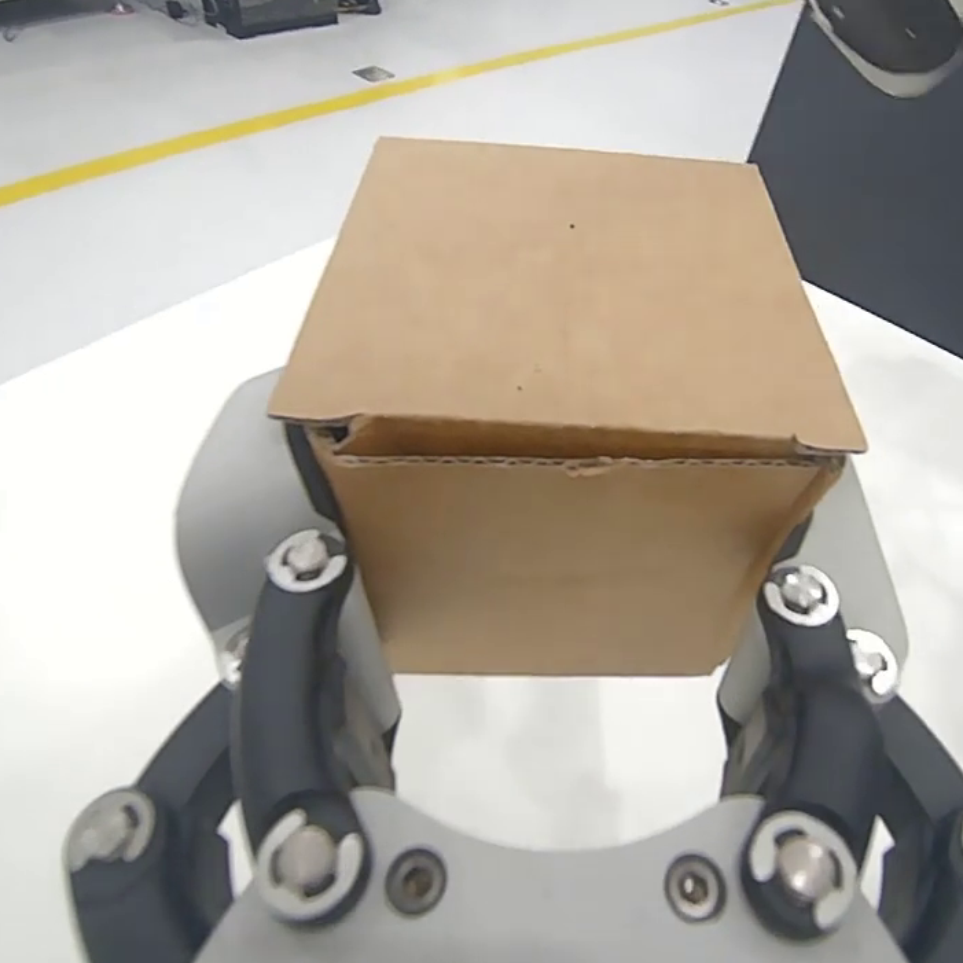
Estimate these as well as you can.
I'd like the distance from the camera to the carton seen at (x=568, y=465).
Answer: approximately 92 millimetres
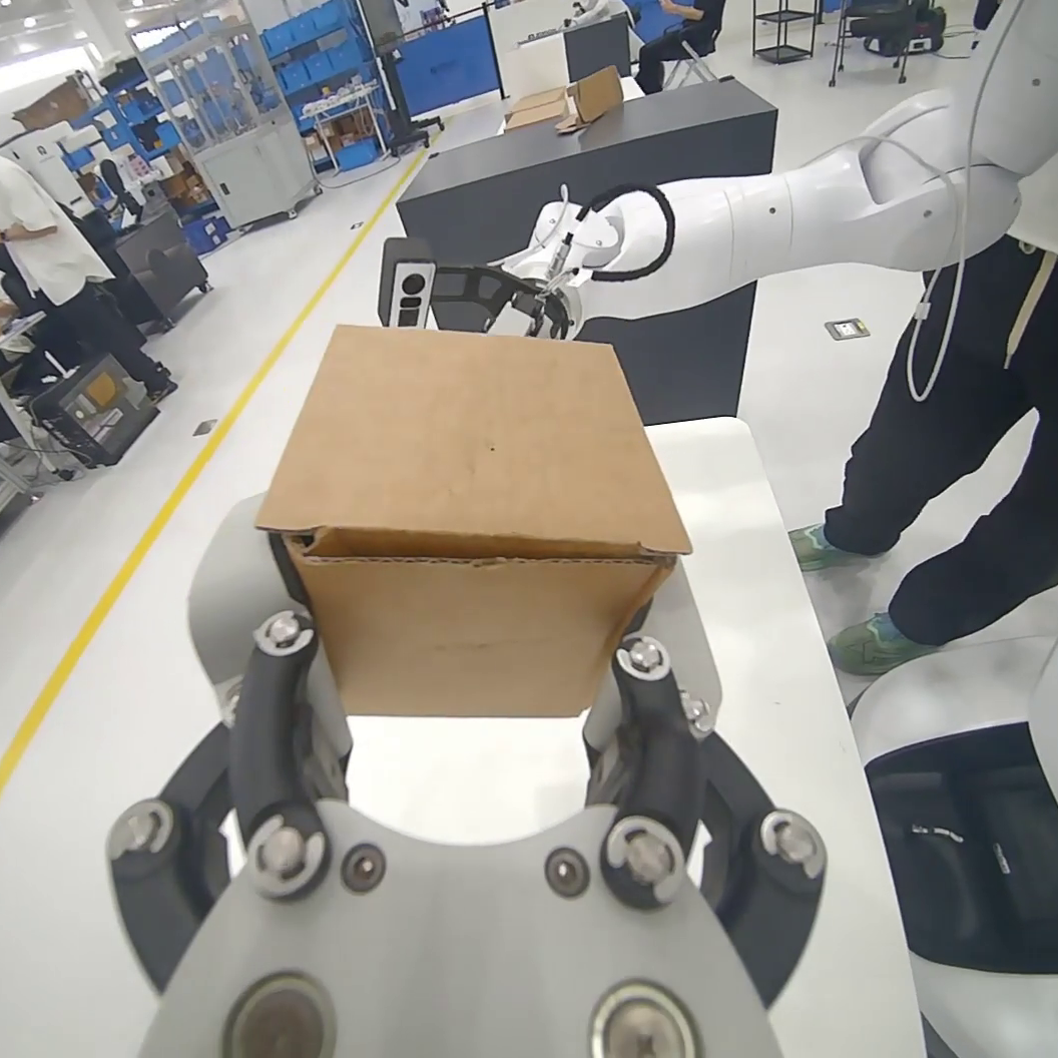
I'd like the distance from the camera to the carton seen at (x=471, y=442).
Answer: approximately 106 millimetres
